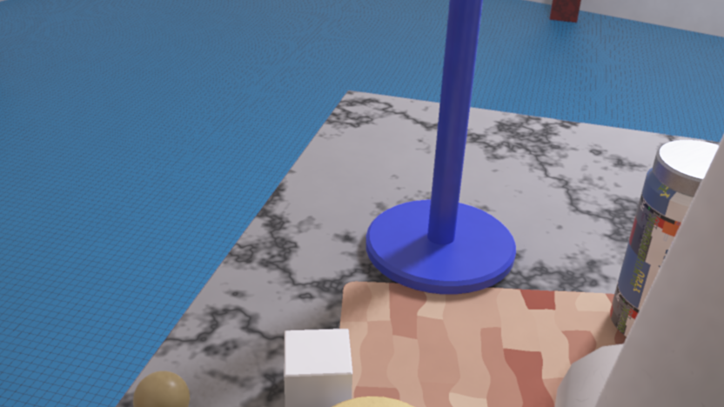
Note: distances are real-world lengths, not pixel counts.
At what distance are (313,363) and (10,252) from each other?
1443mm

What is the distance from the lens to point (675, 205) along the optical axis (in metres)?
0.495

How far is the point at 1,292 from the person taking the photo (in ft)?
5.183

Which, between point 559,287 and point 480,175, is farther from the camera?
point 480,175

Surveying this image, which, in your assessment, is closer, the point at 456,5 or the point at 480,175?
the point at 456,5

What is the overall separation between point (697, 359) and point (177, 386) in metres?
0.345

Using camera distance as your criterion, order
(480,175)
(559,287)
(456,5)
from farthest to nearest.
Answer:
(480,175) > (559,287) > (456,5)

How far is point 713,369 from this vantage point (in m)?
0.206

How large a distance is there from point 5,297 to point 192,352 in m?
1.199

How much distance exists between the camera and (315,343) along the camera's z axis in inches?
19.39

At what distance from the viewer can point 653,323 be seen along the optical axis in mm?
222

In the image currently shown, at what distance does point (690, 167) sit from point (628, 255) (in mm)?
84

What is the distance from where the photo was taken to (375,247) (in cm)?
63.7

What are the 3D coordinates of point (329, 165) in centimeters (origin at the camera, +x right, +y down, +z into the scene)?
(-3.4, -4.0, 78.6)

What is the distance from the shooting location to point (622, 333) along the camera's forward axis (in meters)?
0.565

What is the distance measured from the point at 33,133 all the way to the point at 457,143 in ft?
6.289

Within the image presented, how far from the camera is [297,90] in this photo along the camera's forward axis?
2.531 metres

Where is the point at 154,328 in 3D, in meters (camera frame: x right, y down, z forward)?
(-0.414, 0.249, 1.500)

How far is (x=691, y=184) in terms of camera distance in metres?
0.485

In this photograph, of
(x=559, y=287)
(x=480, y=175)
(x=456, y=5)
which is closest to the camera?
(x=456, y=5)

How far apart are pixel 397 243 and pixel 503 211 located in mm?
133

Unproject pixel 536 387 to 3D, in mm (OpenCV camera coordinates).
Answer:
(122, 129, 523)
